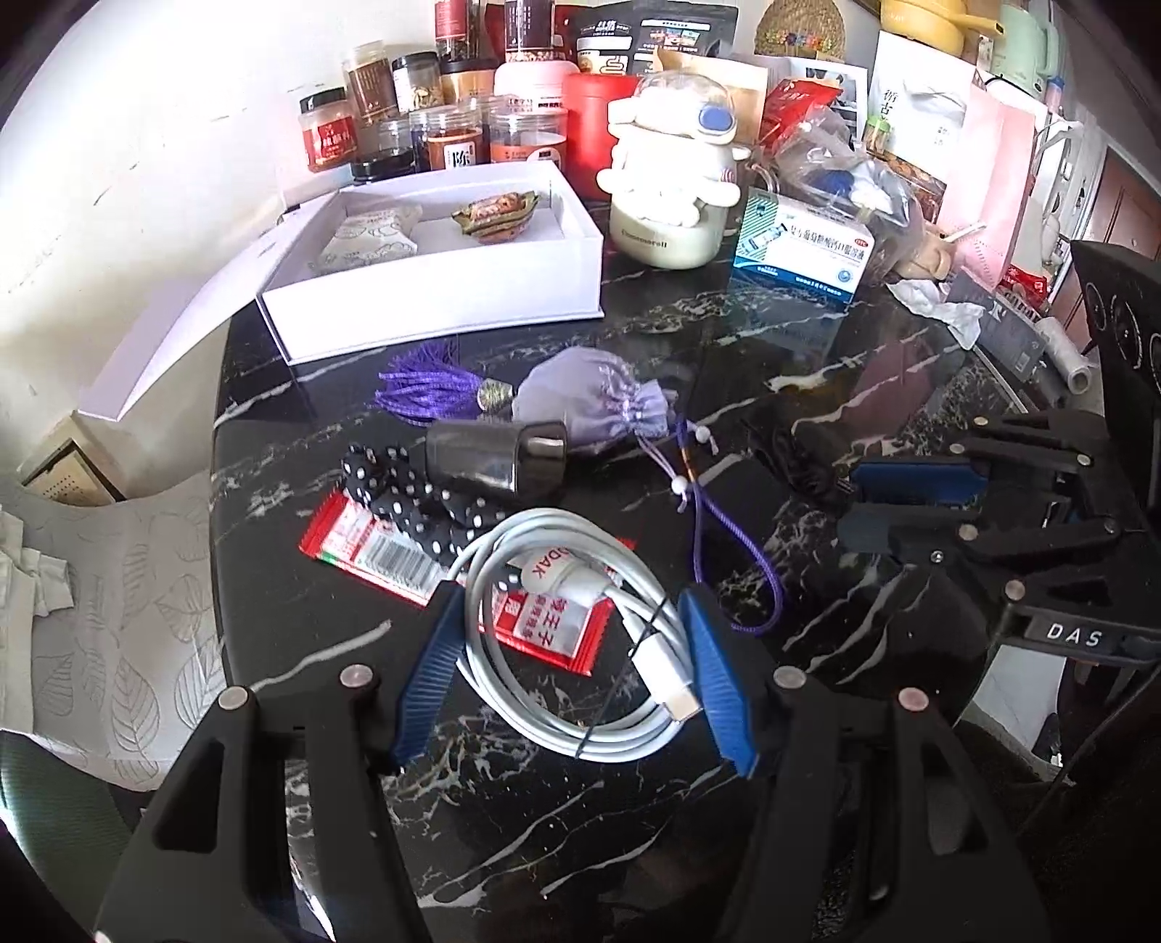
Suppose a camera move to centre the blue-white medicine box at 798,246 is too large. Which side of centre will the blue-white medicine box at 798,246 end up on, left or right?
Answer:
left
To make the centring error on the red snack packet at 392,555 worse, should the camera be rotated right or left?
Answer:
right
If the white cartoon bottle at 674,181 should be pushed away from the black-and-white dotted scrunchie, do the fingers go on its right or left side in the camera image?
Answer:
left
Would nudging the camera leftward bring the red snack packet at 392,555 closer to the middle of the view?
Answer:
yes
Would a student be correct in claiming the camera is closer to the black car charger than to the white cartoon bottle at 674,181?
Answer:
yes
